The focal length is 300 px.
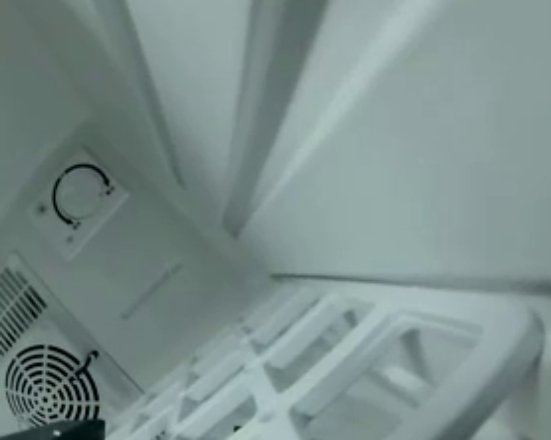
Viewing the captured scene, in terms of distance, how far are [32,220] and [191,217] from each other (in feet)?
0.393

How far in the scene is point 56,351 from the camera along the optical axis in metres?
0.156

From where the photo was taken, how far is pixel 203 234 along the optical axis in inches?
7.64

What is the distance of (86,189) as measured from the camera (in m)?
0.183

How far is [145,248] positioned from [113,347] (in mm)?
74

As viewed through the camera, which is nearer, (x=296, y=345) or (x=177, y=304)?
(x=296, y=345)

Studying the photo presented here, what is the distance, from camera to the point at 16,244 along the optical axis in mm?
166

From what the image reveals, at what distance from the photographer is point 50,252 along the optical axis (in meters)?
0.171

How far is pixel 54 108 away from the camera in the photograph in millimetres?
161

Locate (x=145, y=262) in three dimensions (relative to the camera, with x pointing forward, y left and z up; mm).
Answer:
(185, 85, -27)

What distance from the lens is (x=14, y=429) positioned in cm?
13.8

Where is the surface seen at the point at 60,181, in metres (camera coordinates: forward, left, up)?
(0.179, 0.148, 0.034)

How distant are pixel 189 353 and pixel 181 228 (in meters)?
0.085

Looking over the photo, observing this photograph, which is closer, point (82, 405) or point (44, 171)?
point (82, 405)

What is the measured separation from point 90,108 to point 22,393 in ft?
0.717

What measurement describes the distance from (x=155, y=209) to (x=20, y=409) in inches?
7.32

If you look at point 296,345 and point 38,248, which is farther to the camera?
point 38,248

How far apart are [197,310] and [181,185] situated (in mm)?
83

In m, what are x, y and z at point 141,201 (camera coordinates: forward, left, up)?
(0.189, 0.088, 0.015)

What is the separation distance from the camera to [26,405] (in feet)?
0.453

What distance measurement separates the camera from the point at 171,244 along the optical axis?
190 mm
